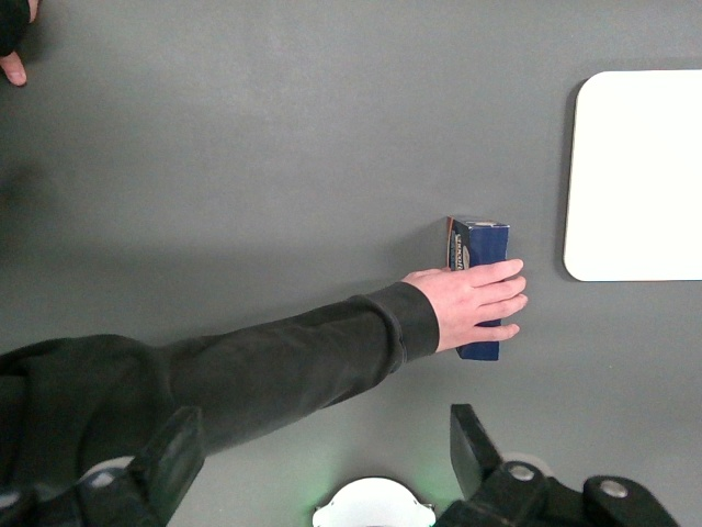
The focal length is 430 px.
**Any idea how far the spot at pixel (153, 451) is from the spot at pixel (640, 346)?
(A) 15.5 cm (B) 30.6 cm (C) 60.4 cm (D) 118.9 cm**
C

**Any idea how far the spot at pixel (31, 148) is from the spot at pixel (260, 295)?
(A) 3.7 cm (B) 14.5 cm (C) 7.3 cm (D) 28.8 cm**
D

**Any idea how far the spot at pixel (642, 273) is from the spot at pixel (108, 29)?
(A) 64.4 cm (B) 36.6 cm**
A

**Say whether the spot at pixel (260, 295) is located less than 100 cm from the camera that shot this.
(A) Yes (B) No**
A

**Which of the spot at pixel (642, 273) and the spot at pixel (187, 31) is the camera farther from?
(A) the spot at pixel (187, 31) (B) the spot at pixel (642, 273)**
B

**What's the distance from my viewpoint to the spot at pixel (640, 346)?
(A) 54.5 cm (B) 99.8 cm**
A

